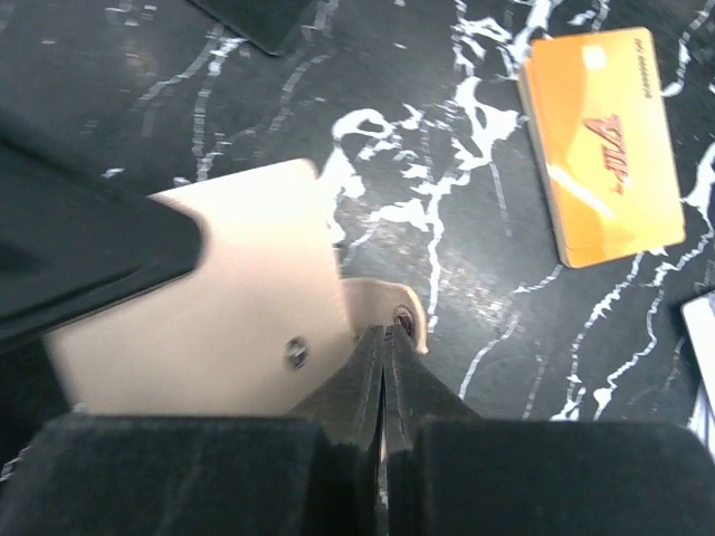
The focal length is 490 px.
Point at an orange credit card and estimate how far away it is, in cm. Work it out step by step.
Pixel: (591, 86)
Edges: (580, 35), (620, 257)
Apparent size = sqrt((620 - 580)^2 + (257 - 35)^2) = 226 px
Actual size ≈ 9.2 cm
Distance = focal length * actual size / apparent size = 490 * 9.2 / 226 = 19.9 cm
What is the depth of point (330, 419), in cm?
7.8
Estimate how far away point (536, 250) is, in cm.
20.0
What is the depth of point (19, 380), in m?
0.17
